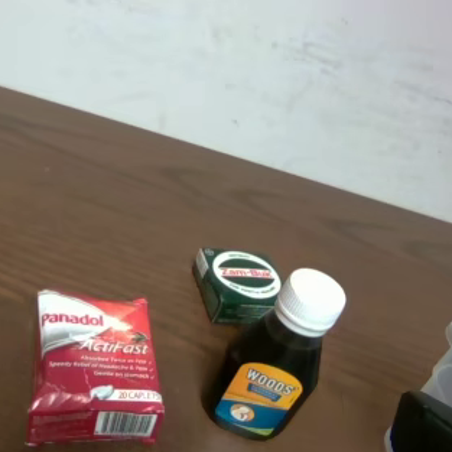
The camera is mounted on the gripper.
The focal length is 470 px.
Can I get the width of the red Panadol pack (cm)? Around 6.6 centimetres.
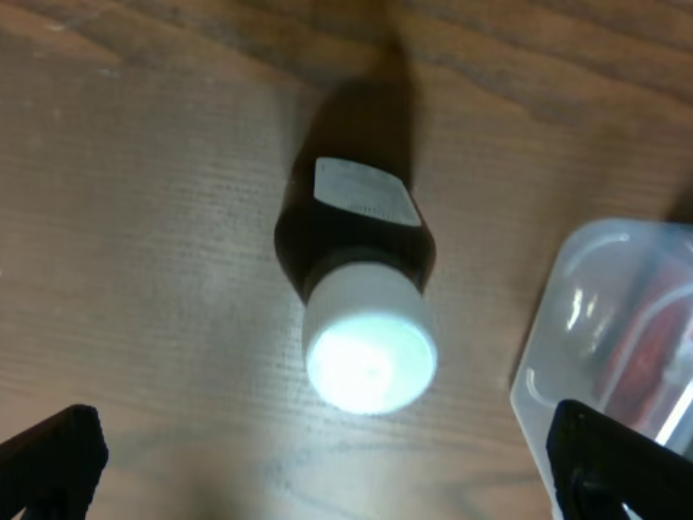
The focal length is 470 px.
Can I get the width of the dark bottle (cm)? Around 4.6 centimetres.
